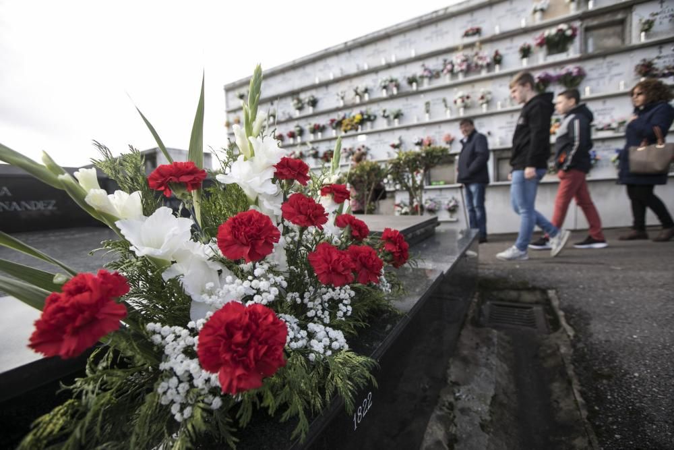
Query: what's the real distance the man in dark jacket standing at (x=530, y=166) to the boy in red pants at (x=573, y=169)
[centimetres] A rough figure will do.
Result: 60
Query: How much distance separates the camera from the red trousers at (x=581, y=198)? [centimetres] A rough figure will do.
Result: 379
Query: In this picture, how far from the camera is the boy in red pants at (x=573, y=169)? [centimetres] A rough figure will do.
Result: 365
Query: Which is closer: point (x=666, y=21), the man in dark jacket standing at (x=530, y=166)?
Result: man in dark jacket standing at (x=530, y=166)
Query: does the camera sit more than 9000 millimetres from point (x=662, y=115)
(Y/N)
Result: N
